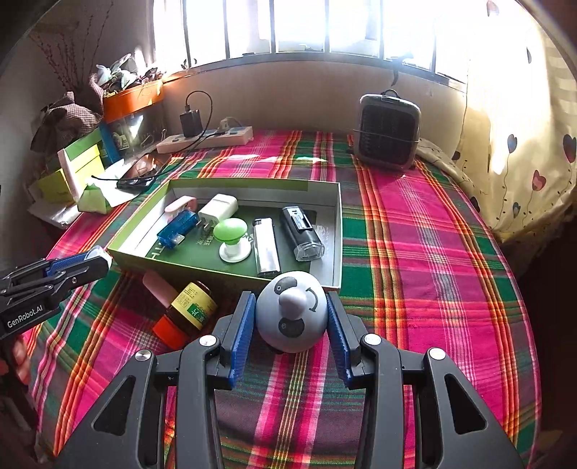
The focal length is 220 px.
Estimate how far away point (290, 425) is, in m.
0.113
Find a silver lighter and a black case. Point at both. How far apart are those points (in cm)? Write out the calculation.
Silver lighter: at (265, 248), depth ≈ 21.6 cm
Black case: at (301, 232), depth ≈ 21.4 cm
Difference in the image plane ≈ 3.8 cm
Depth difference = 21.6 - 21.4 = 0.2 cm
Total distance = √(difference in the image plane² + depth difference²) = √(3.8² + 0.2²) = 3.8 cm
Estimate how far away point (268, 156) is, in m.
0.411
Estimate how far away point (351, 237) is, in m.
0.241
